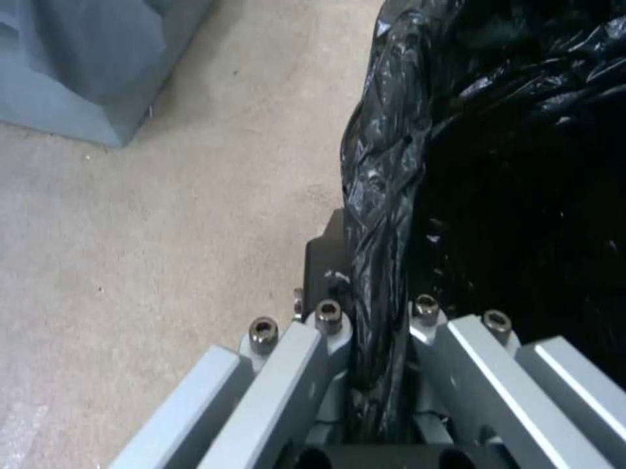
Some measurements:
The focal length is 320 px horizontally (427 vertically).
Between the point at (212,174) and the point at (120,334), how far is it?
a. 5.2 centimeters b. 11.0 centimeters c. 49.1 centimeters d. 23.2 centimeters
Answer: d
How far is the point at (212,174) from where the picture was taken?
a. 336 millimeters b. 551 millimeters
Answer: b
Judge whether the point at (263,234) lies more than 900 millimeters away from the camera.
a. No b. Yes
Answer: a
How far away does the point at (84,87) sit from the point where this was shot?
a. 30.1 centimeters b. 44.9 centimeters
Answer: b
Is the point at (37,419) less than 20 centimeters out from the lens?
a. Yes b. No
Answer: b
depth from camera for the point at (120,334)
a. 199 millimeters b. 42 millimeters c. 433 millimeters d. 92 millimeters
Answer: c
